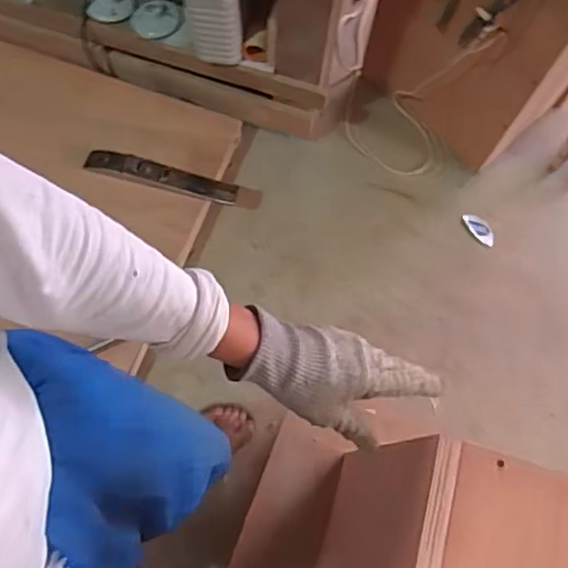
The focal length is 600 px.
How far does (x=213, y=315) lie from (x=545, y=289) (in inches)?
44.97

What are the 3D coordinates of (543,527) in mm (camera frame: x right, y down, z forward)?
(213, 193, 526)

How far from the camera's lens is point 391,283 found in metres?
1.40

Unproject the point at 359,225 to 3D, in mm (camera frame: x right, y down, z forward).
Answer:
(183, -154, 1438)

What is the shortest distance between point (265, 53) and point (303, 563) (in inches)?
38.59

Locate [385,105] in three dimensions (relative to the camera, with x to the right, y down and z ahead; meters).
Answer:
(0.264, -0.476, 1.504)

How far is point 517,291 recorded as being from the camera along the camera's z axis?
4.589 feet

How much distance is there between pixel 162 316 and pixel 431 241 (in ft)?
3.56

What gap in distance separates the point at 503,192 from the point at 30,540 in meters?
1.32

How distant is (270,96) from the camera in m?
1.35

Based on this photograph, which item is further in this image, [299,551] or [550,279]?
[550,279]

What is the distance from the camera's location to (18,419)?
41.0 centimetres

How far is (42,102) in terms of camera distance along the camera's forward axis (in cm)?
139.3

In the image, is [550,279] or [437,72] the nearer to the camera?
[437,72]

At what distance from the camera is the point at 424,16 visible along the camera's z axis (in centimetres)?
121.2

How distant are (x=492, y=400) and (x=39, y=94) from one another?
1.26 meters

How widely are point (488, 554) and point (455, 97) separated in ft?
3.41

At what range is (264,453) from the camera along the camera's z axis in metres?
1.26

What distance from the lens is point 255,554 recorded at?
3.798ft

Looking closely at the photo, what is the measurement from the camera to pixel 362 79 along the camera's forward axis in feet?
4.94
